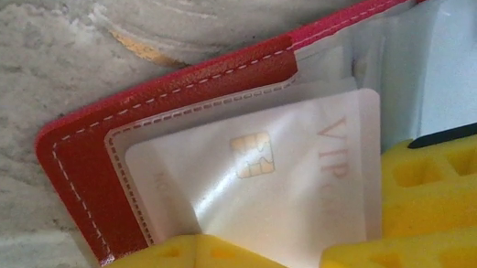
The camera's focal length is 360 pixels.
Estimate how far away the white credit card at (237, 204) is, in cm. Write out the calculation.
Real size ≈ 5.5 cm
Edges: (146, 230), (380, 166)
Apparent size = √((380 - 146)² + (230 - 166)²) = 243 px
Distance = focal length × real size / apparent size = 360 × 5.5 / 243 = 8.1 cm
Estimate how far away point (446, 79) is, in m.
0.113
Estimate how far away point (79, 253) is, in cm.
8.5
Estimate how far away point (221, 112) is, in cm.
7.9
